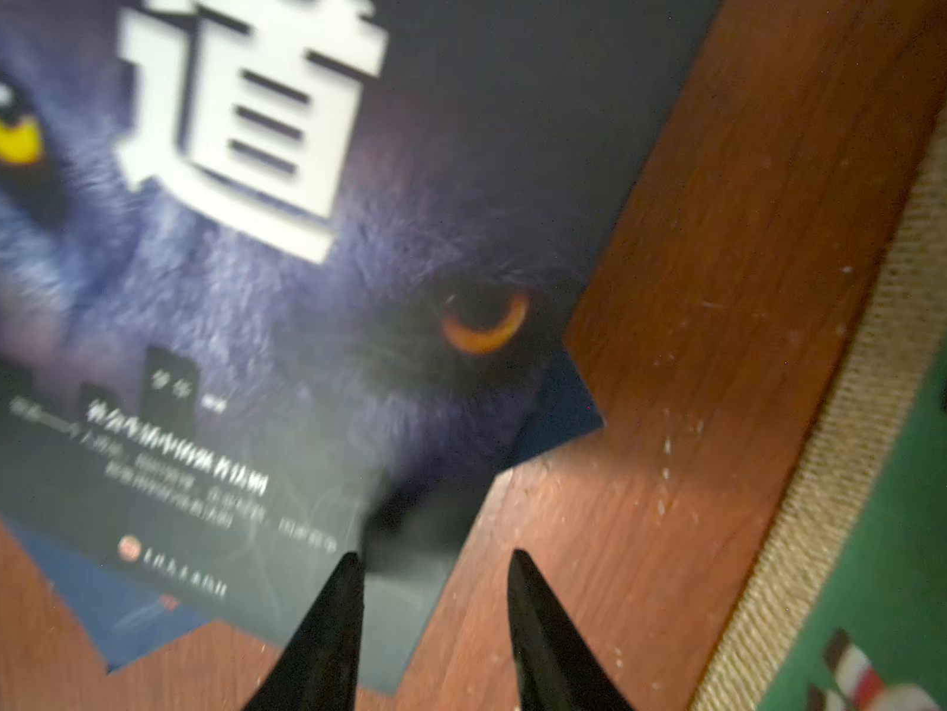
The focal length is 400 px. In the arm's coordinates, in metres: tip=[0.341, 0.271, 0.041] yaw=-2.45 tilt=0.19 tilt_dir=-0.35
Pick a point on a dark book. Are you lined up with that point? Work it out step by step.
Dark book: at (266, 220)
Spot straight below the gripper: (448, 567)
Error right in the image ≈ -0.034 m
Error up in the image ≈ 0.076 m
Image right, in the arm's axes = (cos(yaw), sin(yaw)) = (cos(-2.45), sin(-2.45)) = (-0.770, -0.638)
Image up, in the arm's axes = (-sin(yaw), cos(yaw)) = (0.638, -0.770)
Move = error right × image right + error up × image up = -0.034 × (-0.770, -0.638) + 0.076 × (0.638, -0.770) = (0.075, -0.037) m
Target = tip + move = (0.341, 0.271) + (0.075, -0.037) = (0.416, 0.234) m
Distance to move = √(0.075² + (-0.037)²) = 0.084 m
Lined up (within 0.02 m)? 0.084 ≥ 0.02, so no
